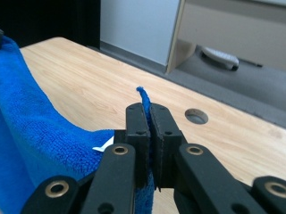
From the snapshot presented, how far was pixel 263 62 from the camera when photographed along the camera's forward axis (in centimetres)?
130.0

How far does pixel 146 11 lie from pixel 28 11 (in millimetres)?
828

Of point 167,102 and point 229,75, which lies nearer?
point 167,102

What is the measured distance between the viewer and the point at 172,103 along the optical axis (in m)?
0.446

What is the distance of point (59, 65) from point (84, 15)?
3.724ft

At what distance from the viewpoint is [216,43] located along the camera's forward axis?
1.400 meters

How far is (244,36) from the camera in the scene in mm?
1286

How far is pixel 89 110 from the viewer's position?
0.398 meters

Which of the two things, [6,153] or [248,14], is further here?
[248,14]

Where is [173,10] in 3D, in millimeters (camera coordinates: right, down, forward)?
(215, -686, 1386)

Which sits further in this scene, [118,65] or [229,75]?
[229,75]

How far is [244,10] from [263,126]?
1072mm

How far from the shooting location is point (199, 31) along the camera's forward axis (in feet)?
4.654

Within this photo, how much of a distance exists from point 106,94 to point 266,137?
340mm

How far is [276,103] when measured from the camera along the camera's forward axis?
1511 mm

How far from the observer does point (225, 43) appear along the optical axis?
136.9 centimetres

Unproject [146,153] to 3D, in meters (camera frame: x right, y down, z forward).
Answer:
(0.001, 0.019, 0.079)
